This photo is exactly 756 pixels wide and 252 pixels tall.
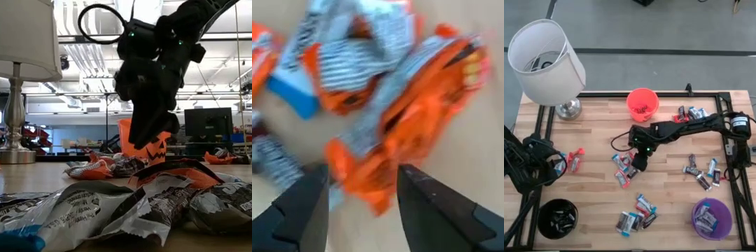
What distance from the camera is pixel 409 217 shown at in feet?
0.305

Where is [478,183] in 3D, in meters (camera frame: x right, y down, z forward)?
(0.043, 0.025, 0.141)

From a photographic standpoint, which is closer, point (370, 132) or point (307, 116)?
point (370, 132)

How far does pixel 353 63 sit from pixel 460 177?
0.224 ft

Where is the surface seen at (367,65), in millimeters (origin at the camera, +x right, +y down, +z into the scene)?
(-5, -24, 128)

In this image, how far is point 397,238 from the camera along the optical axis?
0.491 ft

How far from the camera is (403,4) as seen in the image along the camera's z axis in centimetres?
12.9

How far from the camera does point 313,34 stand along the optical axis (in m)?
0.145

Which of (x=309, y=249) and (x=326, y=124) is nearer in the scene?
(x=309, y=249)

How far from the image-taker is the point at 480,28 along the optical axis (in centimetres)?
13.9

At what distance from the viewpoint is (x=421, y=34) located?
145 millimetres

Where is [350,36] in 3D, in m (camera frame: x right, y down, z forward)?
(-0.012, -0.039, 0.137)

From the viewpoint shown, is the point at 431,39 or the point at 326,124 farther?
the point at 326,124

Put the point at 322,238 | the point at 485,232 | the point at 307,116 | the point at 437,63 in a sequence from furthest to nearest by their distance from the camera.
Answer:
the point at 307,116
the point at 437,63
the point at 322,238
the point at 485,232

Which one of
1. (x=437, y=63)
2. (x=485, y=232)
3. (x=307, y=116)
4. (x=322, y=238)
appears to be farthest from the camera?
(x=307, y=116)

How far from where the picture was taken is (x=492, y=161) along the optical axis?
139mm

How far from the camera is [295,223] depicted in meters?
0.065

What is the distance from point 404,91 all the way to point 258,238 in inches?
3.15

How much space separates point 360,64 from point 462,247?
0.085 metres

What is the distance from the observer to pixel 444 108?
0.416ft

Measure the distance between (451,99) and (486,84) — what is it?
0.076 ft

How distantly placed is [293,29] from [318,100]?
43mm
